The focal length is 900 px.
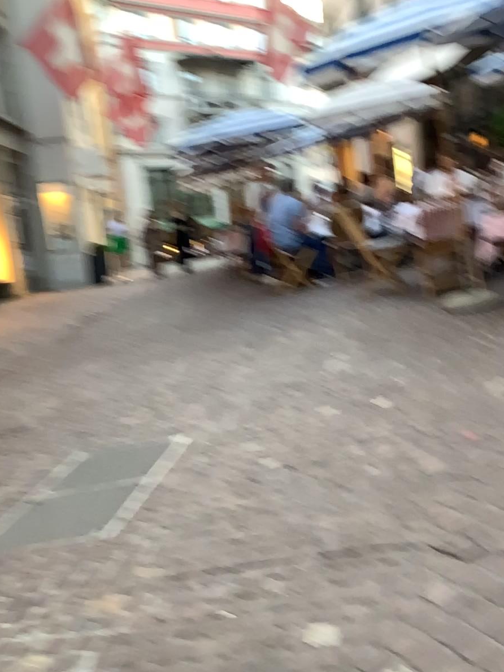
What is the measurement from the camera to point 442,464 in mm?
3742

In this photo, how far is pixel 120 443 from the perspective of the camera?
5.07m

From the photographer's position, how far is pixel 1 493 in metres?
4.63

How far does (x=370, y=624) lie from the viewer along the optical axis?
2619mm

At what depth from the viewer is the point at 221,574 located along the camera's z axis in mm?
3166

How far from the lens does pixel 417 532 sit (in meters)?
3.14

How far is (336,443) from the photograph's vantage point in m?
4.31

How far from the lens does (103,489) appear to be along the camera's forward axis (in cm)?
434
